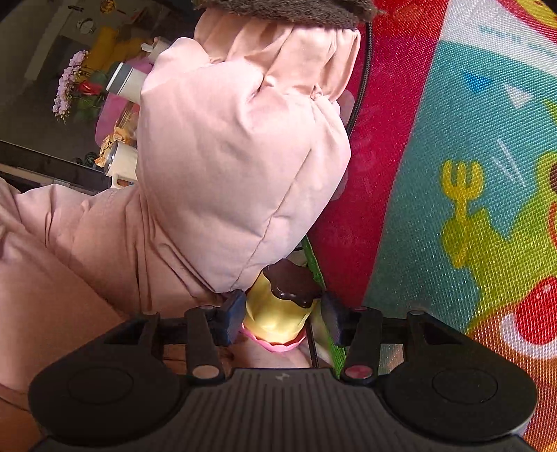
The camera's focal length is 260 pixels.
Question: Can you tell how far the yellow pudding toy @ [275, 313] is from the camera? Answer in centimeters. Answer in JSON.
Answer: {"value_cm": 13.9}

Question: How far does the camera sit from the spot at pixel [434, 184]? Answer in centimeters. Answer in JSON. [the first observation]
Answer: {"value_cm": 11.1}

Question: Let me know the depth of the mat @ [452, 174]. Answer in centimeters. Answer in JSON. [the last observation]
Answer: {"value_cm": 10.5}

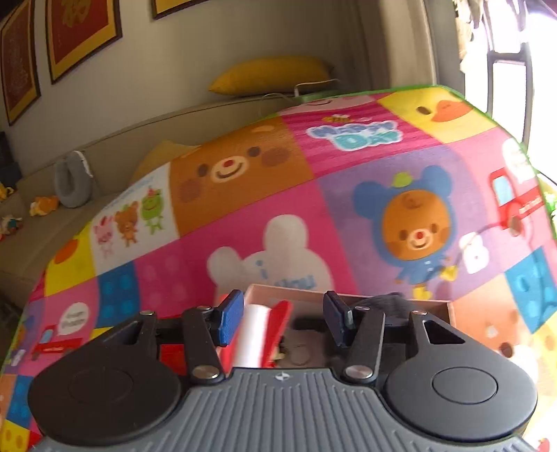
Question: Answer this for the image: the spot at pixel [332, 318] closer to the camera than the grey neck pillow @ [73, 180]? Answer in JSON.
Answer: {"value": true}

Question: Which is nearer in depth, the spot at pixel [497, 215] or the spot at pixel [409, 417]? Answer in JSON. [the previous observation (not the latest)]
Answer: {"value": "spot at pixel [409, 417]"}

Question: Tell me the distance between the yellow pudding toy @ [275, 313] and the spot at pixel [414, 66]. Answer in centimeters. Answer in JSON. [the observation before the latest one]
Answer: {"value_cm": 17.5}

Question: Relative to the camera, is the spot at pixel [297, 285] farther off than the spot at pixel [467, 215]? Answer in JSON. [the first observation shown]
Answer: {"value": true}

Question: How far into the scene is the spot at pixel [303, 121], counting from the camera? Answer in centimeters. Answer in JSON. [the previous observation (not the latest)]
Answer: {"value_cm": 10.5}

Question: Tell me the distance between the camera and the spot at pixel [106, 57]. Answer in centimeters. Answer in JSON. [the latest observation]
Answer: {"value_cm": 88.1}

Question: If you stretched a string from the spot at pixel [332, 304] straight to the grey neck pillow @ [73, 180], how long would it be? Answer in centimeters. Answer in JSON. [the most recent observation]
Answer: {"value_cm": 144.4}

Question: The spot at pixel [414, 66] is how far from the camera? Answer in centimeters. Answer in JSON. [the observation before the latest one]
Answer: {"value_cm": 12.4}

